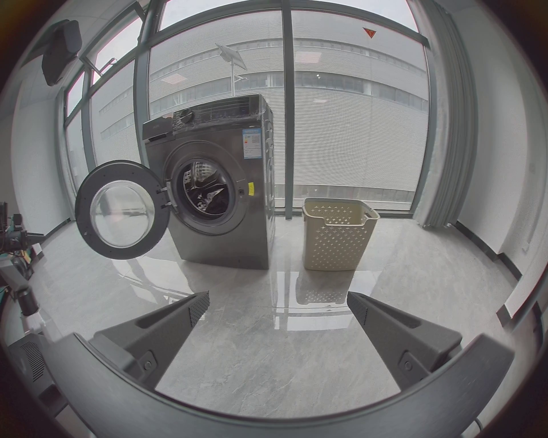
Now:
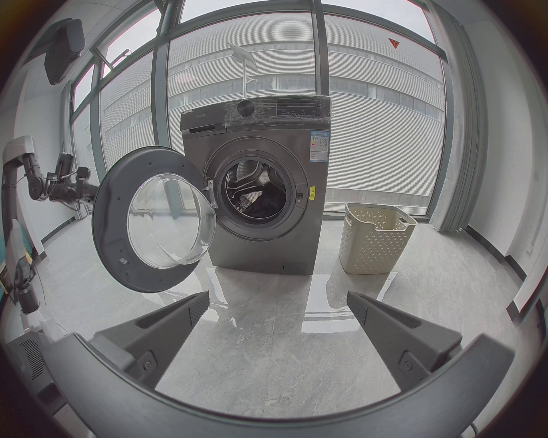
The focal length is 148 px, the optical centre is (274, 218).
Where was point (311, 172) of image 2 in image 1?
[247, 169]
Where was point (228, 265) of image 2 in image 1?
[194, 259]
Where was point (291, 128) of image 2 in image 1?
[225, 129]
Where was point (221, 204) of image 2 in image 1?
[178, 203]
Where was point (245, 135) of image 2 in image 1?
[189, 140]
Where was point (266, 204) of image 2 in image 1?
[219, 201]
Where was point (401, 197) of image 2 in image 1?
[384, 192]
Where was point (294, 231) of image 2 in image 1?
[242, 226]
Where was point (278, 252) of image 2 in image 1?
[232, 246]
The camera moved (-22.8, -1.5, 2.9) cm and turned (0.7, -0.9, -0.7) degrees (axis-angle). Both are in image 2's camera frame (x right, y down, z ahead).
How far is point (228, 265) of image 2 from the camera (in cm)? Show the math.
In image 1: (194, 259)
Lens distortion: too large to triangulate
Depth ≈ 81.7 cm
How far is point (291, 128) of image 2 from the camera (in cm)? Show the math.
In image 1: (225, 129)
Lens distortion: too large to triangulate
Depth ≈ 46.0 cm
